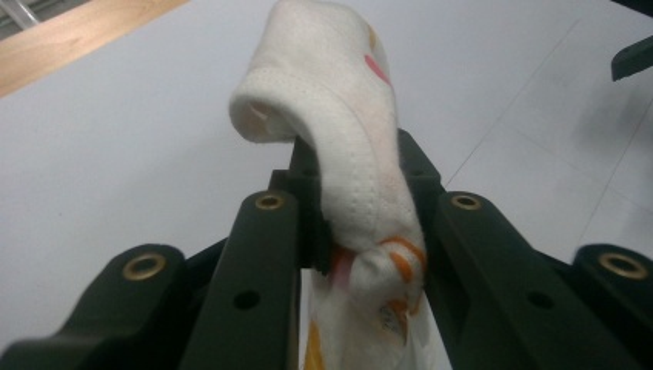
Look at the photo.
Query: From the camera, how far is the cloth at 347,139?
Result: 0.086 m
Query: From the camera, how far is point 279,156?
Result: 0.244 m
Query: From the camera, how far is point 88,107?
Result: 0.257 m
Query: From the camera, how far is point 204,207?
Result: 0.222 m
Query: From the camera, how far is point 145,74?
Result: 0.275 m
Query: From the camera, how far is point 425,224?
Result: 0.089 m
